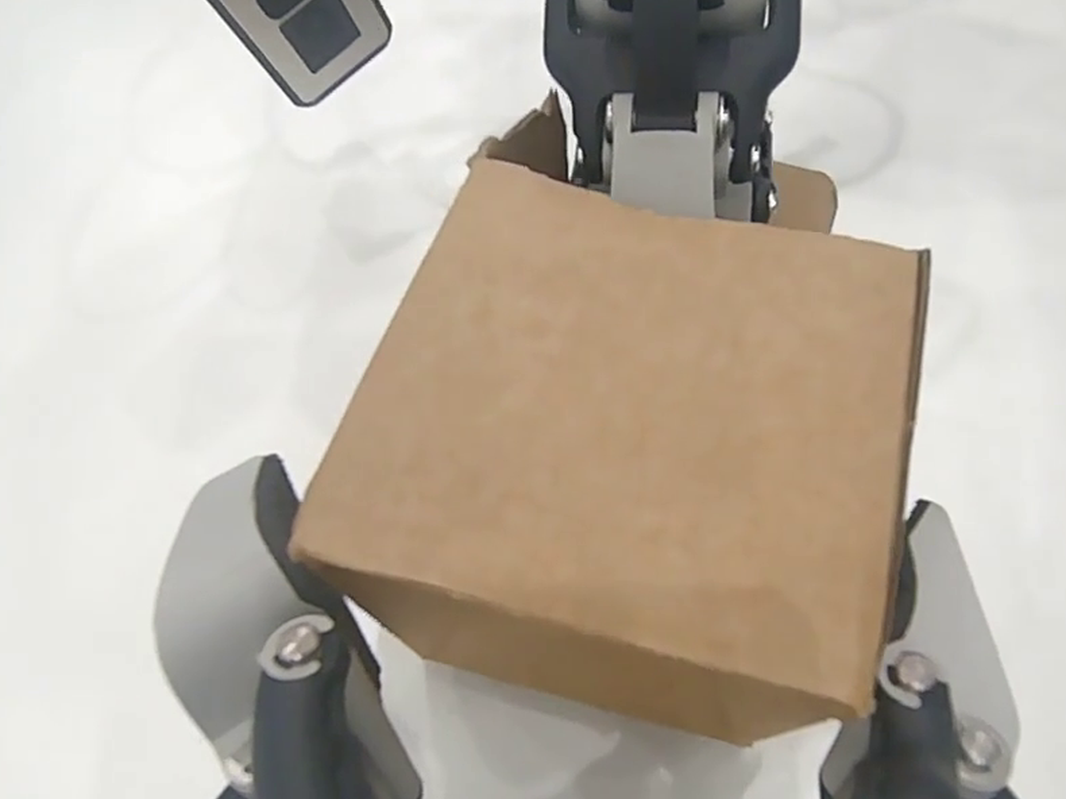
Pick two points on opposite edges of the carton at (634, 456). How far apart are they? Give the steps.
Actual size ≈ 8.1 cm
Opposite edges: (352, 398), (898, 512)
Apparent size = √((898 - 352)² + (512 - 398)²) = 558 px
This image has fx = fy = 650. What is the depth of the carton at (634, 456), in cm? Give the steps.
Depth = focal length × actual size / apparent size = 650 × 8.1 / 558 = 9.4 cm
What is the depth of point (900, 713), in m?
0.081
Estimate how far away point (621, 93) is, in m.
0.116
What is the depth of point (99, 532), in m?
0.170
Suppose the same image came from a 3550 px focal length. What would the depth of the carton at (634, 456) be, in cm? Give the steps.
Depth = focal length × actual size / apparent size = 3550 × 8.1 / 558 = 51.5 cm
